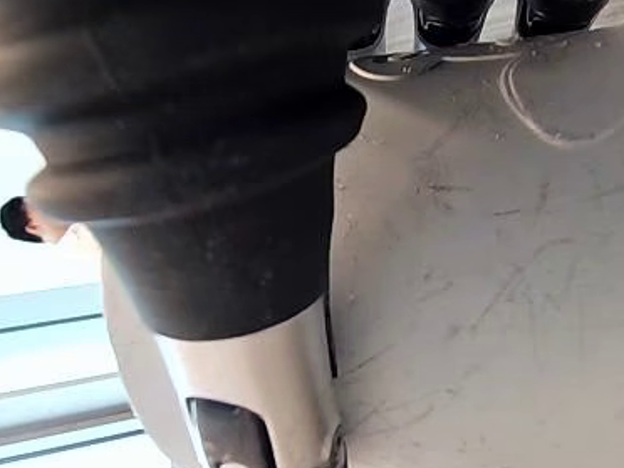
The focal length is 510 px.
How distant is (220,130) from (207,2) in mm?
10

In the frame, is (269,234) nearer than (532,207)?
Yes

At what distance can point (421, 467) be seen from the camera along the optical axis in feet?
0.280

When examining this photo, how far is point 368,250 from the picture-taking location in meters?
0.078

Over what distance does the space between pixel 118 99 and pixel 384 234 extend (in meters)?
0.044

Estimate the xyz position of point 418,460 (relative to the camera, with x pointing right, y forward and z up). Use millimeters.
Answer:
(19, 85, -40)

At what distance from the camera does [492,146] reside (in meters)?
0.076

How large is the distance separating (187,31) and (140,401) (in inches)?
3.02

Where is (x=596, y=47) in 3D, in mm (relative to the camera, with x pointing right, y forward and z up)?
(43, 78, 28)

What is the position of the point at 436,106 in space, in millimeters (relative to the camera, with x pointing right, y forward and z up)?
(19, 80, 19)

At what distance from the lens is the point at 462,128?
77 millimetres

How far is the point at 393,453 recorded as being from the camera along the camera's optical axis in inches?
3.34

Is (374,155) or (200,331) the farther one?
(374,155)

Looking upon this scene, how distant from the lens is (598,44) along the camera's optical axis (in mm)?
78

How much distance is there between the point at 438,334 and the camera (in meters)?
0.078

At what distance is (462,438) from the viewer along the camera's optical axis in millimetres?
82

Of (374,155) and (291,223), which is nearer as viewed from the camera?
(291,223)

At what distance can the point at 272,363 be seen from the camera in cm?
6.1

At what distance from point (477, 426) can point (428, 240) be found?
0.033 m
